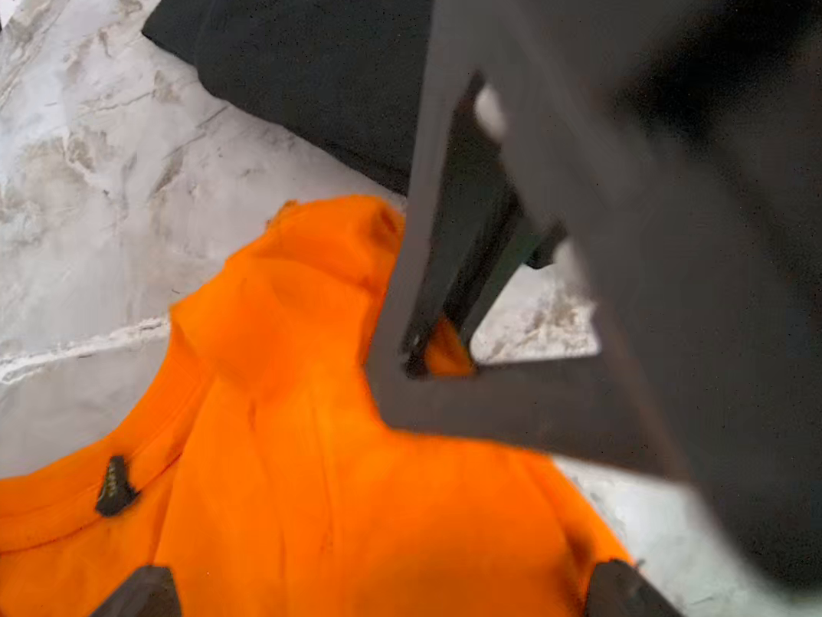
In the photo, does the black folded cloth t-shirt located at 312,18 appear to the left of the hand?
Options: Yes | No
Yes

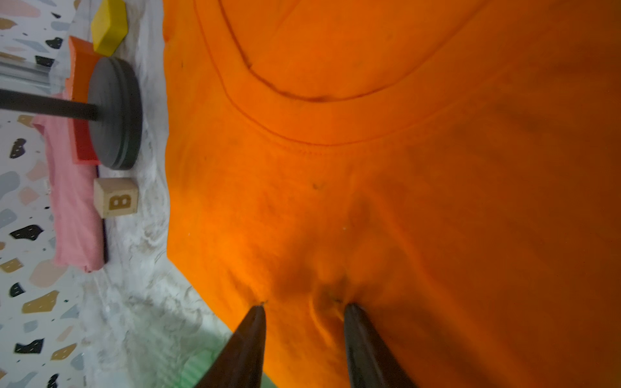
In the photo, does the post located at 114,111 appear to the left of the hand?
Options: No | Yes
Yes

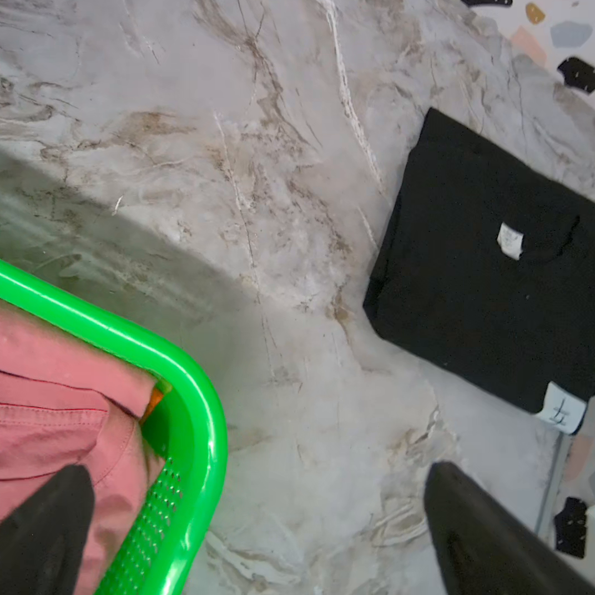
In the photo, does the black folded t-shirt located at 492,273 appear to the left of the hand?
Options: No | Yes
No

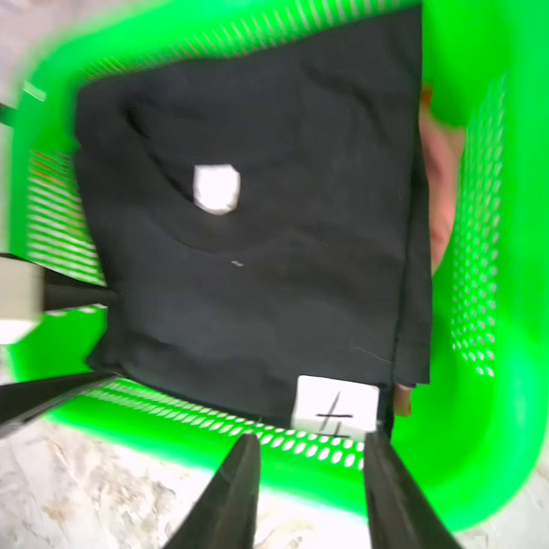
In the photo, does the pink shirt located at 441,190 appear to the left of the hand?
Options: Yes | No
No

